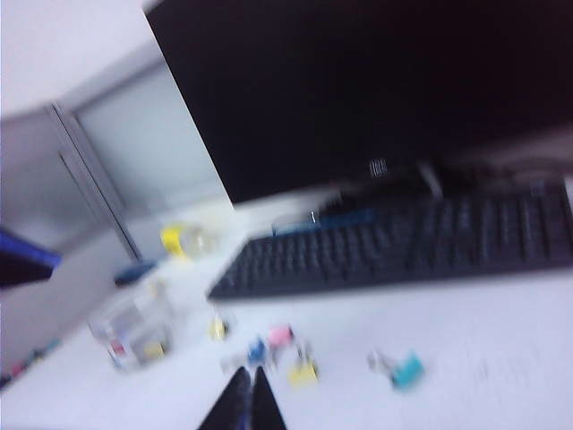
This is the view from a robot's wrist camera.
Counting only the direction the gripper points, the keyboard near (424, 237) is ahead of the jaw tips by 0.314 metres.
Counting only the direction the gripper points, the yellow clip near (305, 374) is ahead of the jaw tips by 0.176 metres.
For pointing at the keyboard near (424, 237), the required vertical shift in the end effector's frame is down.
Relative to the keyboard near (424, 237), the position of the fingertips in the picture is lower.
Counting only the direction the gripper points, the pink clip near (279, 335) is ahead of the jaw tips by 0.235 metres.
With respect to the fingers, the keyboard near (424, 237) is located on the right.
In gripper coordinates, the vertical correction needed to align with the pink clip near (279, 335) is 0.251 metres down.
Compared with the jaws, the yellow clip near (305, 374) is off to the right.
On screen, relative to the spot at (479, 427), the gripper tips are higher.
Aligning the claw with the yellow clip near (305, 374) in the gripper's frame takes 0.018 metres right and 0.233 metres down.
